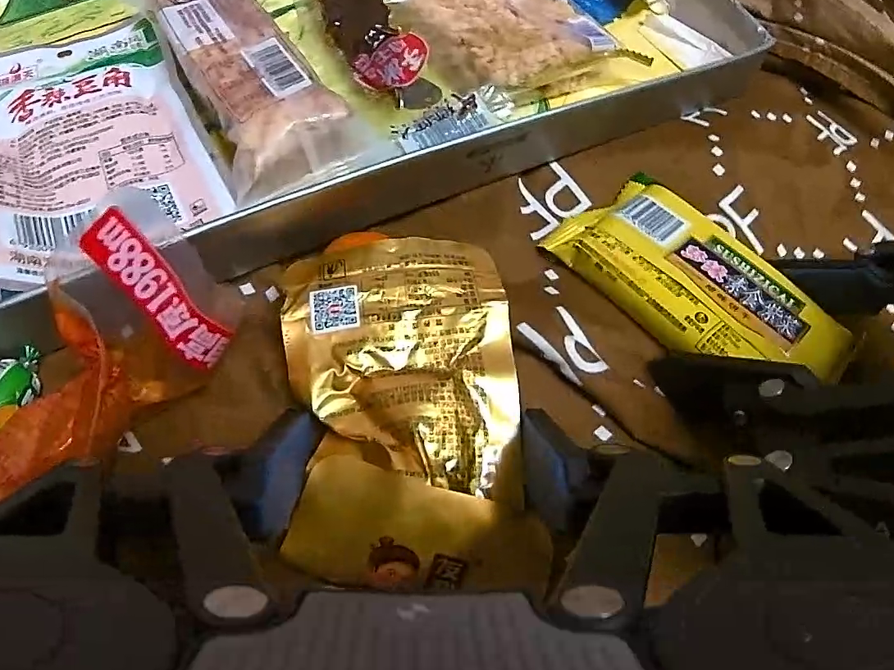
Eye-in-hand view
If I put my fingers on the right side of the crinkled gold foil snack pouch @ <399, 329>, from the camera's view, are they between the crinkled gold foil snack pouch @ <399, 329> and the yellow pack @ <690, 284>? -> yes
Viewing this image upside down (turned, not mirrored), which side of the yellow pack @ <690, 284> is the crinkled gold foil snack pouch @ <399, 329> on, left or right? -> right
